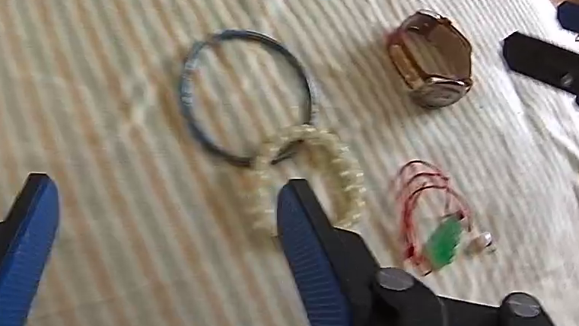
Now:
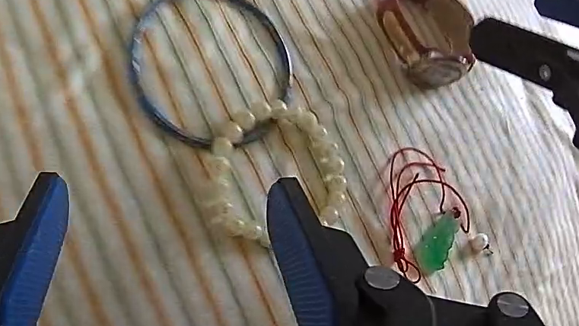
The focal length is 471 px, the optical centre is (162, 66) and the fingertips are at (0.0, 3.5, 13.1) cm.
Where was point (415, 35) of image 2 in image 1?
[418, 63]
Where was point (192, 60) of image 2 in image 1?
[233, 93]
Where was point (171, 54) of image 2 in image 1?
[215, 89]
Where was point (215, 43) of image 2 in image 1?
[251, 78]
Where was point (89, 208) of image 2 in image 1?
[153, 218]
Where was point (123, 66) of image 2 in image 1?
[176, 100]
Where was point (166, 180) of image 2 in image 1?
[216, 193]
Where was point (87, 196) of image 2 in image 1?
[152, 208]
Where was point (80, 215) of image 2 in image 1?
[145, 224]
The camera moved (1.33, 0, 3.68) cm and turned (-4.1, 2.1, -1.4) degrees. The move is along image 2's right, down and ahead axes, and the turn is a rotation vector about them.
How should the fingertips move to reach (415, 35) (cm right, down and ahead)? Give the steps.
In image 1: (418, 63)
Lens distortion: too large to triangulate
Estimated depth ≈ 20.3 cm
Right of the camera ≈ 12.1 cm
Down from the camera ≈ -1.5 cm
Offset = (right, down, depth) - fingertips = (12.1, -1.5, 20.3) - (0.0, 3.5, 13.1) = (12.1, -5.0, 7.2) cm
Between the fingers? no
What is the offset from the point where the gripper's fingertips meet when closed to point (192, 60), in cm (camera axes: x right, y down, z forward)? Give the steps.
In image 1: (233, 93)
Lens distortion: small
Corrected for the turn = (233, 93) rotated by (4.1, -2.1, 1.4) degrees = (215, 61)
Shift in x = 215 - 192 = 23 px
Pixels from centre = 215 - 162 = 53 px
Depth = (focal length · move right - pixels from centre · move ahead) / shift = (471 · 1.33 - 53 · 3.68) / 23 = (626.43 - 195.04) / 23 = 431.39 / 23 = 18.8 cm
Right of the camera = (x - centre x) · depth / focal length = (192 - 162) · 18.8 / 471 = 1.2 cm
Down from the camera = (y - centre y) · depth / focal length = (60 - 66) · 18.8 / 471 = -0.2 cm
Offset = (right, down, depth) - fingertips = (1.2, -0.2, 18.8) - (0.0, 3.5, 13.1) = (1.2, -3.7, 5.7) cm
Between the fingers? no
